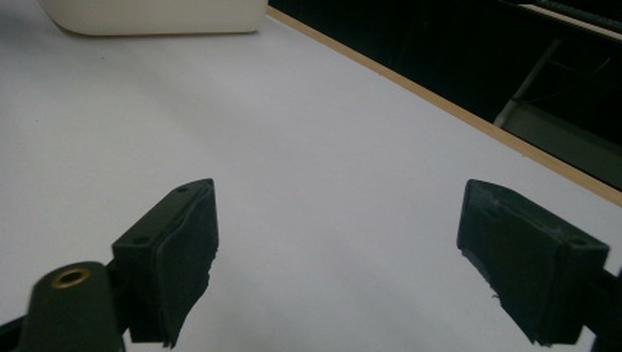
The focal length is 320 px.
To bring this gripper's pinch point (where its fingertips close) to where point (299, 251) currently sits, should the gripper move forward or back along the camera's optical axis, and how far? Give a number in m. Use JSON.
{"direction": "forward", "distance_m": 0.068}

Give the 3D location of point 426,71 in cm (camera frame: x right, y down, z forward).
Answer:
(55.5, -50.3, 152.6)

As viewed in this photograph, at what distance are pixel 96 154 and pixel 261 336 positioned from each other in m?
0.15

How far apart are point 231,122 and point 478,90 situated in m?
1.54

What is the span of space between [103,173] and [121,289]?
0.16m

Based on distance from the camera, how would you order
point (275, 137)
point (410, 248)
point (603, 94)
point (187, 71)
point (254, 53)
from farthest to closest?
point (603, 94)
point (254, 53)
point (187, 71)
point (275, 137)
point (410, 248)

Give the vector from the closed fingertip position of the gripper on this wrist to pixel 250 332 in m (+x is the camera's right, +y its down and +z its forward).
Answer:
(-0.036, 0.063, 0.029)

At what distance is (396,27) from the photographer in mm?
1386

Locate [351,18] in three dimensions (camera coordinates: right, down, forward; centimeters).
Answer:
(18.7, -71.8, 144.8)

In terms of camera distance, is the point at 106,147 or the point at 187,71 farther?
the point at 187,71

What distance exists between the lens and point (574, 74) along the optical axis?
4.176ft

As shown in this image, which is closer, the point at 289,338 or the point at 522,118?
the point at 289,338

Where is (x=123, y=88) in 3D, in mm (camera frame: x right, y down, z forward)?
(-155, -73, 264)

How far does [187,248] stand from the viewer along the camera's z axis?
0.248 ft

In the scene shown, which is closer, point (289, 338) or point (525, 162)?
point (289, 338)

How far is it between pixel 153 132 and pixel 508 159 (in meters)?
0.34

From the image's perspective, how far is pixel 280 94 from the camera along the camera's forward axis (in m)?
0.32

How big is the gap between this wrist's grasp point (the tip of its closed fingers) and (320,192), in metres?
0.11

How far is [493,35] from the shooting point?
1.35 meters

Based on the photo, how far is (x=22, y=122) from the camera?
20.8cm

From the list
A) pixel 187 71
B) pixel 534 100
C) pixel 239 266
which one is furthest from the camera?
pixel 534 100

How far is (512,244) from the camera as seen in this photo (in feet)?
0.24

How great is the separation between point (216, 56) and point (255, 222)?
0.797 feet

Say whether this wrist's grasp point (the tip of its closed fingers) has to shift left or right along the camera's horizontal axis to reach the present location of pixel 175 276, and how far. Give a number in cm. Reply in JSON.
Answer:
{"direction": "left", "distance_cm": 3.8}

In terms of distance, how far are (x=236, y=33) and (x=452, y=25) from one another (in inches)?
51.89

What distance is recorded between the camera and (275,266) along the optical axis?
17.0 cm

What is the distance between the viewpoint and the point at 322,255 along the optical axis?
0.597ft
